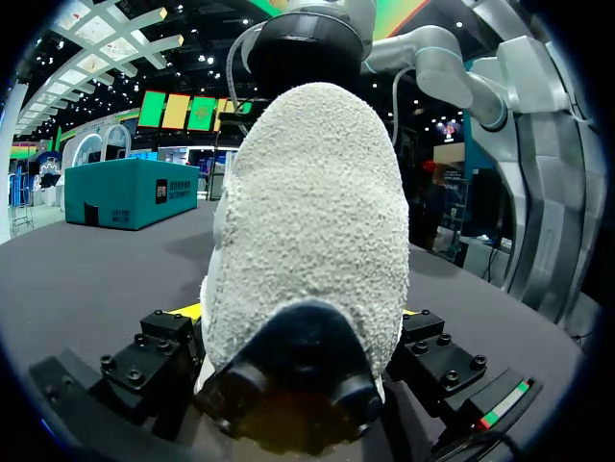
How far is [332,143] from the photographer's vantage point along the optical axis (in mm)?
61

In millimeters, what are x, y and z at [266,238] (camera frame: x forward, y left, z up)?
(55, 9, -2)

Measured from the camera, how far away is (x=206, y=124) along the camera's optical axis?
4.418 m

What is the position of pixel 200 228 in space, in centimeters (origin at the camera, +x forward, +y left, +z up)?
(37.9, 20.5, 0.4)

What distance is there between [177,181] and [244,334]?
1.778ft

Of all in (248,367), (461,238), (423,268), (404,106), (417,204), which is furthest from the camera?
(404,106)

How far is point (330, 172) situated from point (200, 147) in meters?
5.485

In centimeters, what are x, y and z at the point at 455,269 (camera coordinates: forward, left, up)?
(28.7, -28.0, -7.1)

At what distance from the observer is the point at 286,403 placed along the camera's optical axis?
3.9 cm

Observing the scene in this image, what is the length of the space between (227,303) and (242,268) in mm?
11

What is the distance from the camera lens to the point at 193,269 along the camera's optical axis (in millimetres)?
205

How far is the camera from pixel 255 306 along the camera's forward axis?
2.00 inches

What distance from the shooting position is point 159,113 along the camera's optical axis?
12.764 feet

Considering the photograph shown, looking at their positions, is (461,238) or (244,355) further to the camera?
(461,238)

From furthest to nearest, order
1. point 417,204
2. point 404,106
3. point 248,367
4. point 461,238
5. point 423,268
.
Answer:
1. point 404,106
2. point 417,204
3. point 461,238
4. point 423,268
5. point 248,367

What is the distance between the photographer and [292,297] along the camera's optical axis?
0.051m

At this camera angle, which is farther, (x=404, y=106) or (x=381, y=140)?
(x=404, y=106)

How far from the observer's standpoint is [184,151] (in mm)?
4485

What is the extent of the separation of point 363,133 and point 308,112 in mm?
20

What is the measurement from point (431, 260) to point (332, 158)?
37.9 cm

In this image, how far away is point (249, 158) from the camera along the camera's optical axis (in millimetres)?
61

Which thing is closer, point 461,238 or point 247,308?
point 247,308

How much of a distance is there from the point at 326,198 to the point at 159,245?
294 millimetres
